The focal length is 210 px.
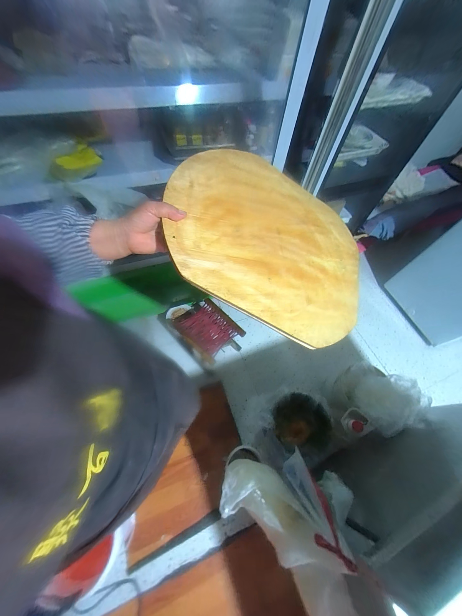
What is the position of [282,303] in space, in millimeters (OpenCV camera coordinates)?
(82, -8, 345)

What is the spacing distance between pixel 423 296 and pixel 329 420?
822 mm

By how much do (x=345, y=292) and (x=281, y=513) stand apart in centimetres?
52.2

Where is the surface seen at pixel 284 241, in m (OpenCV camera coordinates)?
(0.097, -0.121, 0.388)

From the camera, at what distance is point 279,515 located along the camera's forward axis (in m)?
0.488

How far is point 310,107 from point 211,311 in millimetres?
849

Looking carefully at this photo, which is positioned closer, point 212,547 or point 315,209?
point 315,209

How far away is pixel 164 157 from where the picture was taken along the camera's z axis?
76.7cm

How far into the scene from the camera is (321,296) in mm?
380

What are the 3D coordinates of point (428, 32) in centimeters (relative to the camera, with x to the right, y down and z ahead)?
(49.6, -69.4, 54.1)

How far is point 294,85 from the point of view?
467 millimetres

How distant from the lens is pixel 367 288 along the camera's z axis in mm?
1269

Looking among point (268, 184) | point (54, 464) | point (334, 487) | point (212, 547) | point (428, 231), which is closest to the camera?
point (54, 464)

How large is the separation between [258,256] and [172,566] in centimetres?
102.0

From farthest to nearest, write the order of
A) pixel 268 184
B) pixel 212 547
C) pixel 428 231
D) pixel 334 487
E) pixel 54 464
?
pixel 428 231
pixel 212 547
pixel 334 487
pixel 268 184
pixel 54 464

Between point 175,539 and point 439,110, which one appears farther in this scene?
point 175,539

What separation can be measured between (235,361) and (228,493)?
0.587 m

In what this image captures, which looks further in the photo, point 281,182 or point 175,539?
point 175,539

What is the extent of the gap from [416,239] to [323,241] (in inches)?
45.98

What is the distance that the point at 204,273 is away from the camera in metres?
0.309

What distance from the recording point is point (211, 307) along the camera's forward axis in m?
1.031

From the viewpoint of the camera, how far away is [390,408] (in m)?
0.738

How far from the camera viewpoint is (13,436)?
0.461 ft
